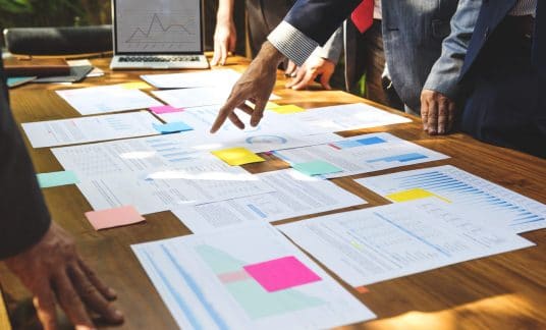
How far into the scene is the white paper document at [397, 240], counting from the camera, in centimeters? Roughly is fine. 150 centimeters
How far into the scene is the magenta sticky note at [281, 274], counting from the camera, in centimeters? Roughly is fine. 140 centimeters
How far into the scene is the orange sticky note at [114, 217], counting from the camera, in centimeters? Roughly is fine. 158 centimeters
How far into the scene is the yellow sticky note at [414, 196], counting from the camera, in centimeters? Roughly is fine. 166 centimeters
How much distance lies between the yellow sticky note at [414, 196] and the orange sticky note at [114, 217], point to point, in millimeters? 476 millimeters
